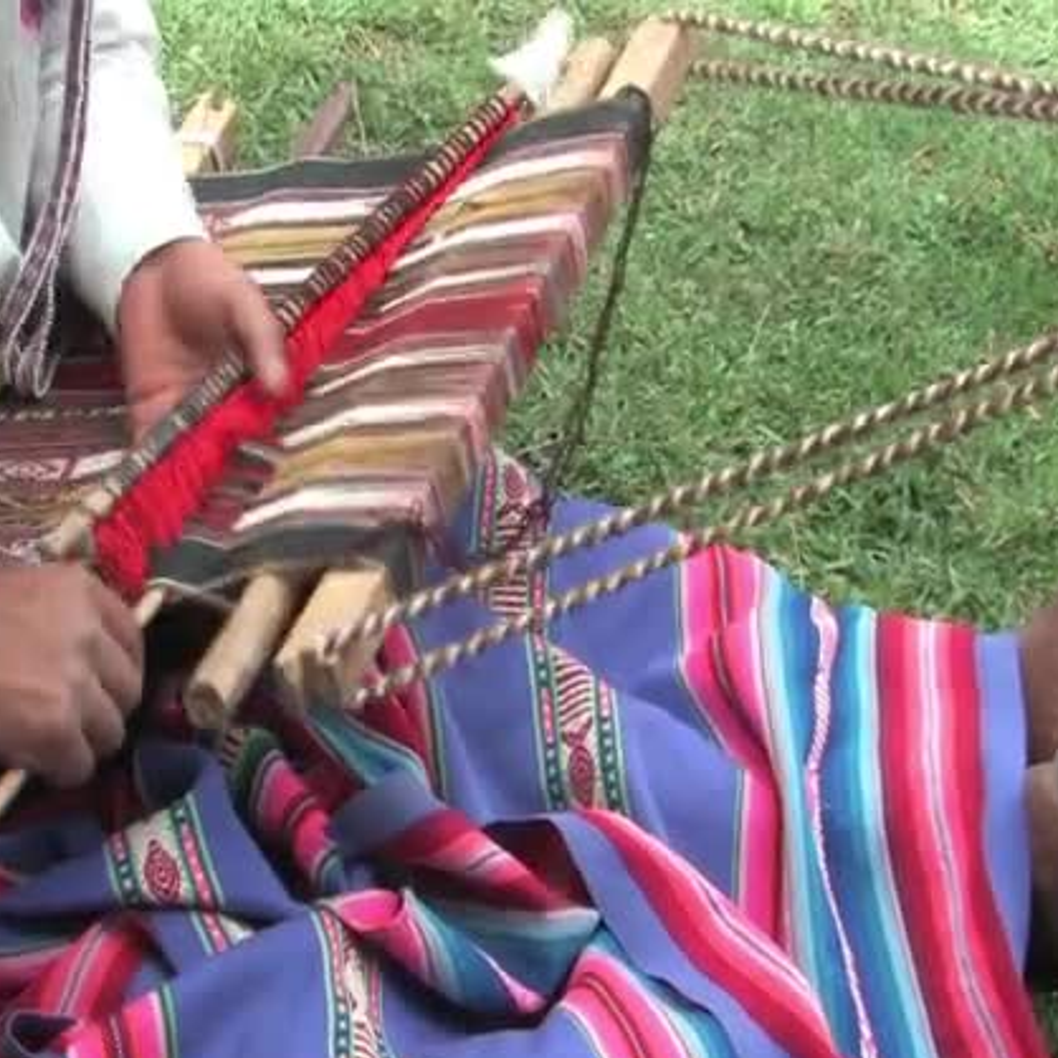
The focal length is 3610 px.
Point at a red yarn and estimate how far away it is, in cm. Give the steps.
Position in the image: (246, 411)
Edges: (105, 578), (515, 107)
Size in pixels = sqrt((515 - 105)^2 + (578 - 107)^2) = 624 px
Actual size: about 35.6 cm
Depth = focal length * actual size / size in pixels = 3610 * 35.6 / 624 = 206.0 cm
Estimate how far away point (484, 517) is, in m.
2.31
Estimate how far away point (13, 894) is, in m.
2.03
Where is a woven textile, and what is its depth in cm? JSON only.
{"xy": [368, 383], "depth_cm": 209.5}
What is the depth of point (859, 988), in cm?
209.0
